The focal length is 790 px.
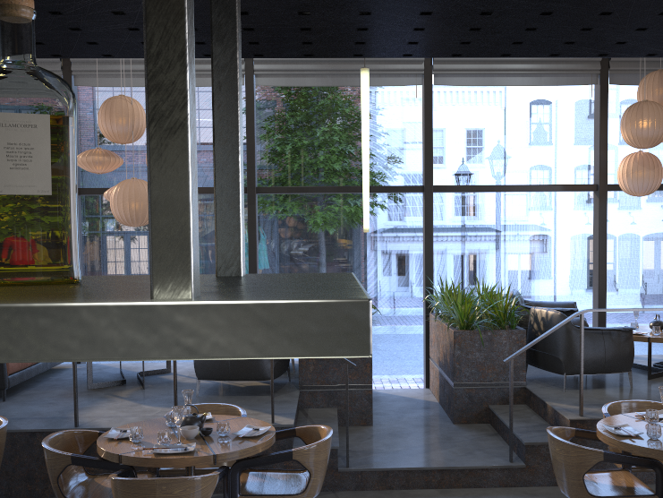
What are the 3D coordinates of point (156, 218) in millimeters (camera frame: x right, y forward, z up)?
(-123, 563, 21)

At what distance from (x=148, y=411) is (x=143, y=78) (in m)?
4.28

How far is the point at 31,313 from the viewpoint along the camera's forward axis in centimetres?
54

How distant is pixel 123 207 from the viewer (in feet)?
25.4

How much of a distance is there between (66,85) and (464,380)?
7.05m

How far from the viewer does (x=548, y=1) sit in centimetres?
110

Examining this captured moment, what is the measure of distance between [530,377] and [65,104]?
7673 millimetres

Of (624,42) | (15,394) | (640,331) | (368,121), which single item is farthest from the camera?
(640,331)

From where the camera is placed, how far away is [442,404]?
8.24 meters

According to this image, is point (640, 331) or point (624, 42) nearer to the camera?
point (624, 42)

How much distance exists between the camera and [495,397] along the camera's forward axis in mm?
7496

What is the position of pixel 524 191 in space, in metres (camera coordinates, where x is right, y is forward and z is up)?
(2.28, 9.34, 0.68)

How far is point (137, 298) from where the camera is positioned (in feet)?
1.86

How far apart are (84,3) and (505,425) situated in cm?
631

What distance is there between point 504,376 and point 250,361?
242cm

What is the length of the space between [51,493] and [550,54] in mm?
5787

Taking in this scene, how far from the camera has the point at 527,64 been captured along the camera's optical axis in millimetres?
9260

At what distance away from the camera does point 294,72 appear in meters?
9.26

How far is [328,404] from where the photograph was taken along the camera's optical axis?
7493 millimetres

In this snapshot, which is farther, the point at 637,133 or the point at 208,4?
the point at 637,133

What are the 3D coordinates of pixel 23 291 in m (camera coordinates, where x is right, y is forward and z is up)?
(-0.25, 0.66, -0.04)

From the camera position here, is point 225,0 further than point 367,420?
No

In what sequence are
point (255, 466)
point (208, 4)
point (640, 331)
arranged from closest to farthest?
1. point (208, 4)
2. point (255, 466)
3. point (640, 331)
